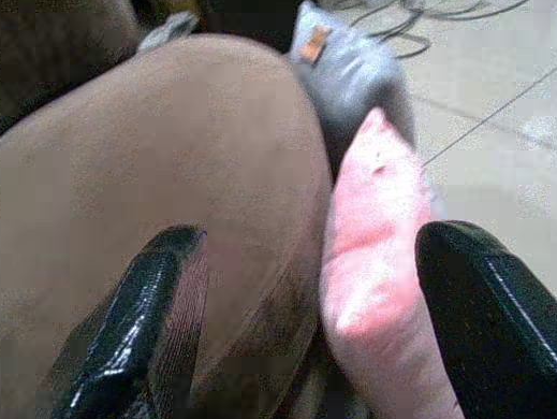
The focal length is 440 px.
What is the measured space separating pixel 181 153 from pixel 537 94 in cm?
90.9

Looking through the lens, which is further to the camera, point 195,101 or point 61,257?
point 195,101

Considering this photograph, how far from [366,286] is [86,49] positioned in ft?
2.33

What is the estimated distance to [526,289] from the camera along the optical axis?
69 mm

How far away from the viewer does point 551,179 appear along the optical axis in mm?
825

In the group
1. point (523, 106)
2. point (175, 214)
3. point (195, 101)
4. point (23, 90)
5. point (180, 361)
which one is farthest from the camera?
point (523, 106)

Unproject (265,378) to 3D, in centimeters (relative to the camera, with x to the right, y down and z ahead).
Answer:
(-1.2, 15.7, 40.9)

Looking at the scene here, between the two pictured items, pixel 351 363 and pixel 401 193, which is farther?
pixel 401 193

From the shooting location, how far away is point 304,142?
49.9 centimetres

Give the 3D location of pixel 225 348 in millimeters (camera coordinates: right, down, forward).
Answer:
(-42, 111, 352)

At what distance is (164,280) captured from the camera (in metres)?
0.07

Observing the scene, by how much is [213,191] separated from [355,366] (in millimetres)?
205

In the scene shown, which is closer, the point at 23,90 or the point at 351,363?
the point at 351,363

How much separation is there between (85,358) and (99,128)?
55.7 centimetres

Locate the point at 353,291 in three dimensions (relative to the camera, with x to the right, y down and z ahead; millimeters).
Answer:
(57, 63, 339)

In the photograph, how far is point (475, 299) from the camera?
2.96 inches

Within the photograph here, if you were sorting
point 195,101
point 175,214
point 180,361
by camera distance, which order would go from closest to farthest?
point 180,361, point 175,214, point 195,101

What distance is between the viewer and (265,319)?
38.1 cm

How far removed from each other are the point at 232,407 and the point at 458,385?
1.091ft

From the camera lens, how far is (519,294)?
68mm

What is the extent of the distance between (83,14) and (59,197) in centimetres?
45.2

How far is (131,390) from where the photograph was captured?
0.189ft

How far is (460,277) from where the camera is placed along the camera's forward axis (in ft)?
0.27
